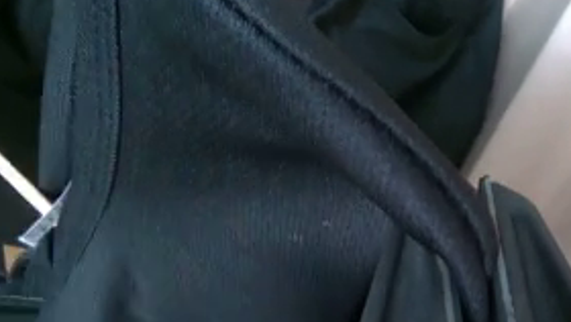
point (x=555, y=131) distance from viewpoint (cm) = 58.8
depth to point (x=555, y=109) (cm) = 57.8
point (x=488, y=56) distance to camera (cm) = 58.9
